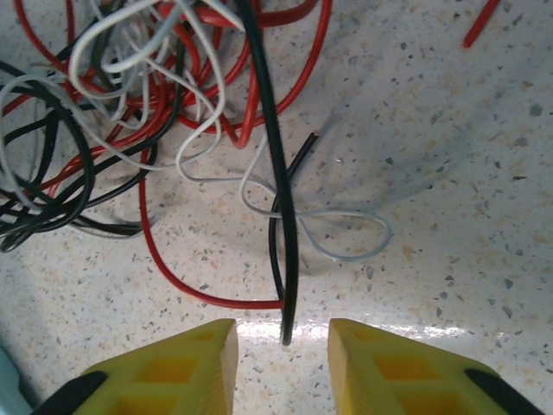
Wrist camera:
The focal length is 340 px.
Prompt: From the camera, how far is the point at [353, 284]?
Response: 13.7 cm

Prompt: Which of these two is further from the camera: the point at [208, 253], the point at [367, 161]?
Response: the point at [208, 253]

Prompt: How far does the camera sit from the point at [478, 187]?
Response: 11.5 cm

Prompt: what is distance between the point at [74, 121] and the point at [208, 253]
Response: 7.8 cm

